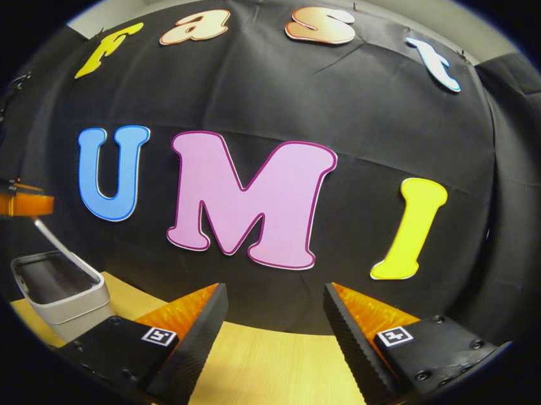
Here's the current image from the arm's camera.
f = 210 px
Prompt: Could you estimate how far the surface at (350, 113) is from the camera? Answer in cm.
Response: 45.1 cm

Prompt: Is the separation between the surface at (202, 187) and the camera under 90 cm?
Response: yes

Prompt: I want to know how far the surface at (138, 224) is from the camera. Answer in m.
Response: 0.551 m

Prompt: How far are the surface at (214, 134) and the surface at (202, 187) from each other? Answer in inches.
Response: 6.3 in

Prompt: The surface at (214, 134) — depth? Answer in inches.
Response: 19.2 in

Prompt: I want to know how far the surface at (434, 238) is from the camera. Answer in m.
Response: 0.471 m

